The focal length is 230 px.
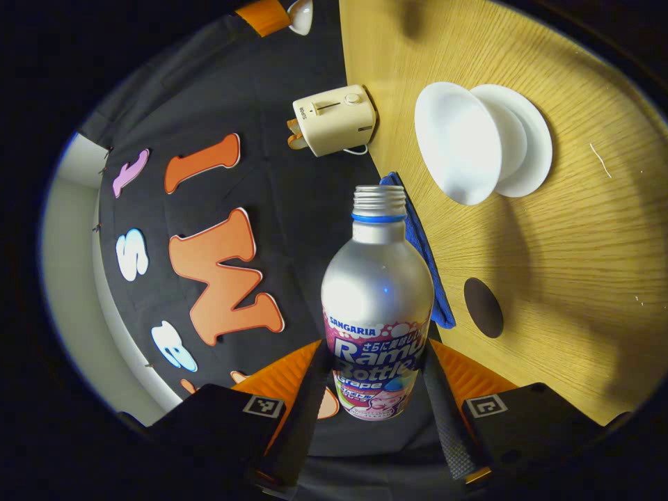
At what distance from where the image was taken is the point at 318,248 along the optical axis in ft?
1.779

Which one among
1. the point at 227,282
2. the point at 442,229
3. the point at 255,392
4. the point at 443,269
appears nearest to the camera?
the point at 255,392

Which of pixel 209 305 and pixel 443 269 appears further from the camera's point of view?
pixel 209 305

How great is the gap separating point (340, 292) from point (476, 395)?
83mm

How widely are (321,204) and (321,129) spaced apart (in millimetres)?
225

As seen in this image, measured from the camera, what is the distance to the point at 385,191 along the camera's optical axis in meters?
0.095

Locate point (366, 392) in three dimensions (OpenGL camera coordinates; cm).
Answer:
(1.5, -9.6, -10.7)

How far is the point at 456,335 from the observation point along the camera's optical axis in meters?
0.375

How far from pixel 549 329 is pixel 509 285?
0.221ft

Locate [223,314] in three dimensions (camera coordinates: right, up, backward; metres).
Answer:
(-0.312, -0.195, -0.540)

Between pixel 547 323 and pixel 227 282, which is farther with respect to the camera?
pixel 227 282

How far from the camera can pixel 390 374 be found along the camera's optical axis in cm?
9.9

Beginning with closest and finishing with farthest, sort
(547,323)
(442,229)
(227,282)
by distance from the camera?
(547,323)
(442,229)
(227,282)

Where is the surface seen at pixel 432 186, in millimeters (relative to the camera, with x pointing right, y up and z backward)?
(134, 102, -276)

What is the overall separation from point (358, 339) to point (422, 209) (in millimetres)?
320

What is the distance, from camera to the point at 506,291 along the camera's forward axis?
0.170m

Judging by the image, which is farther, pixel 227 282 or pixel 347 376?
pixel 227 282

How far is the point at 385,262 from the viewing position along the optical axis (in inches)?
3.79

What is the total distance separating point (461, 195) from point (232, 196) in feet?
2.052

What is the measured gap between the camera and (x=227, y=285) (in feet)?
1.778

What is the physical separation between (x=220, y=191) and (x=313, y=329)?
1.700 ft

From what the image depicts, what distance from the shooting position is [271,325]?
1.719 ft

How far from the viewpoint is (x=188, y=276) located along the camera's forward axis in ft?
1.844
